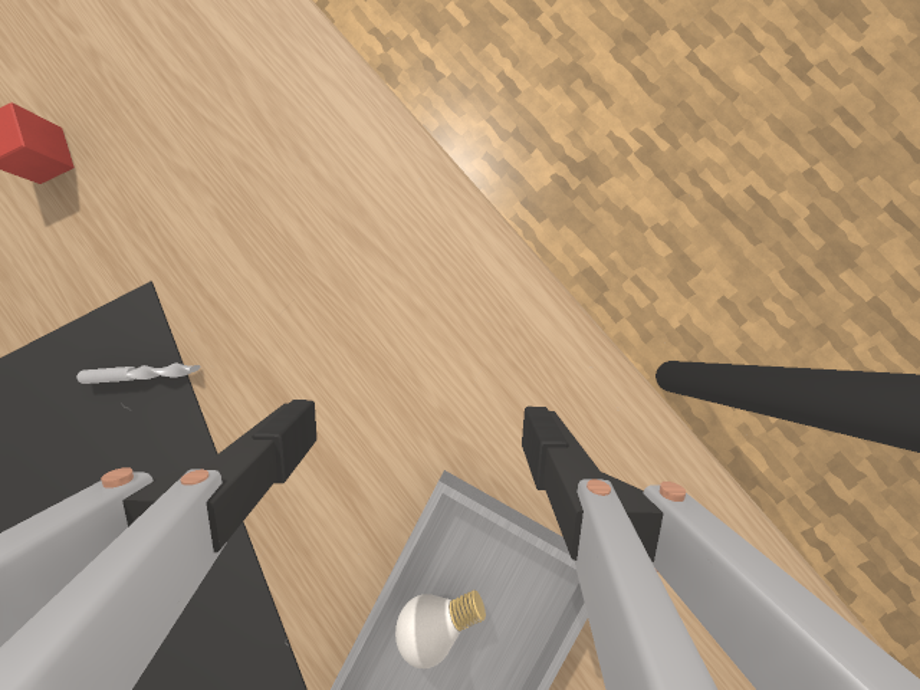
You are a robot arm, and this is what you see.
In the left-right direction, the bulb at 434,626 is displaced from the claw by 0.001 metres right.
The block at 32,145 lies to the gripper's left.
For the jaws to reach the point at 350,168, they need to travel 0.051 metres left, 0.102 metres up and 0.128 metres forward.
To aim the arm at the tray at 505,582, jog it 0.038 metres right and 0.120 metres down.
